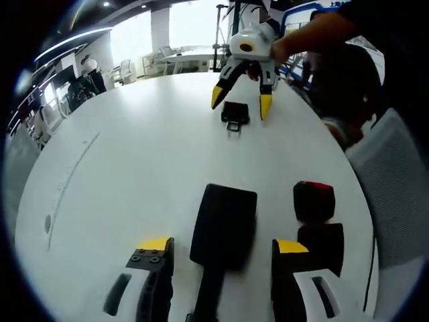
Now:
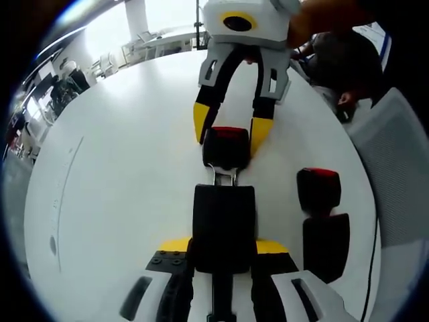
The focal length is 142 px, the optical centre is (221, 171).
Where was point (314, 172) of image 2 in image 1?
[309, 185]
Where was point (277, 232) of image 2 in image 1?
[273, 237]
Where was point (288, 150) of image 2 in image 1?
[287, 166]
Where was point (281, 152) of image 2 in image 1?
[281, 168]
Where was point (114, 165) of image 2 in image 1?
[125, 162]
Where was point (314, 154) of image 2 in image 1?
[311, 172]
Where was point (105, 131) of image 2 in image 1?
[120, 131]
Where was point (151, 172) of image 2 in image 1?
[161, 172]
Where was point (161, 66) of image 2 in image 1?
[178, 83]
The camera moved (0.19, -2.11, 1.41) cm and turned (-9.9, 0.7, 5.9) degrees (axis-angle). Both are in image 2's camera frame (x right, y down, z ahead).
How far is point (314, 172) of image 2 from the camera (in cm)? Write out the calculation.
Same point in image 1: (309, 185)
Lens distortion: too large to triangulate
Depth by eye ≈ 12.4 cm
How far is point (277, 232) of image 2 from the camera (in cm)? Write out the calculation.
Same point in image 1: (273, 237)
Lens distortion: too large to triangulate
Depth by eye ≈ 12.4 cm
